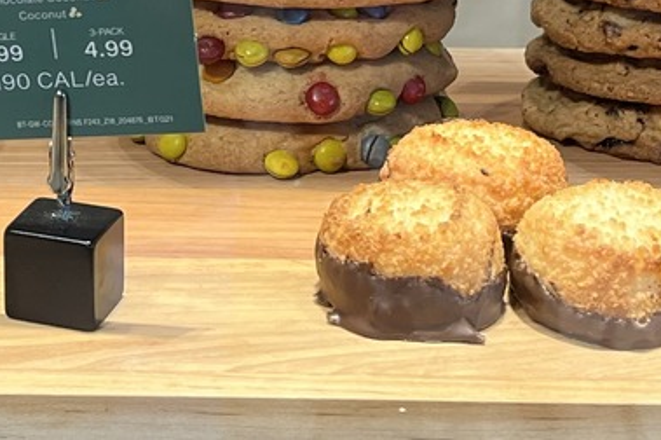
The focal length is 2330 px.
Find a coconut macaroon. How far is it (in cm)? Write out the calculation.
Location: (410, 262)
Edge pixels: (316, 243), (504, 281)
Apparent size = √((504 − 316)² + (281 − 243)²) = 192 px
Physical size ≈ 5.5 cm
Distance from the camera = focal length × physical size / apparent size = 2330 × 5.5 / 192 = 66.7 cm
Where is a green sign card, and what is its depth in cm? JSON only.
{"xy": [54, 41], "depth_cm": 66.9}
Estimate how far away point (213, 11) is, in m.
0.79
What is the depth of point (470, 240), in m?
0.66
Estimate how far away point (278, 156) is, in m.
0.79
